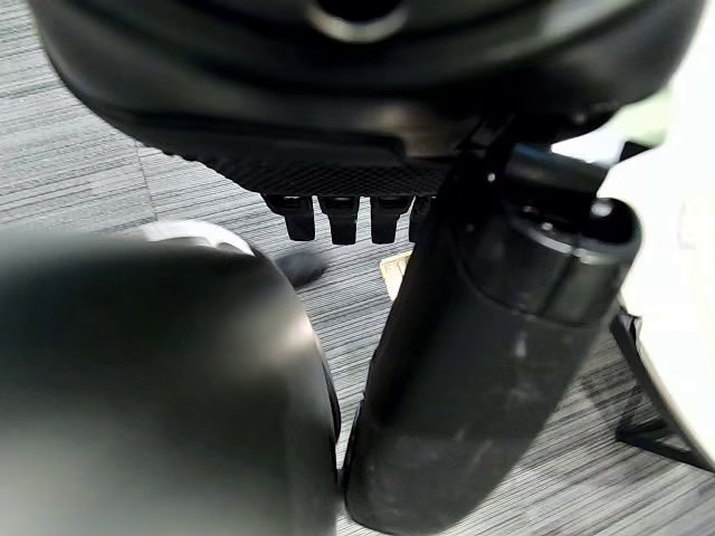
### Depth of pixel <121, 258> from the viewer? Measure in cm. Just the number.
8.9

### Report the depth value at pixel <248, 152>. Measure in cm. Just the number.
6.4

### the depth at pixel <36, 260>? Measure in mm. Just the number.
79

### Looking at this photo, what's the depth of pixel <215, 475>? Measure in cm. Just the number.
7.0

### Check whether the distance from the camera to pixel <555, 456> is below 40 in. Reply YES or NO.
YES.

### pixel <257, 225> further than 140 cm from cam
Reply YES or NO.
NO.

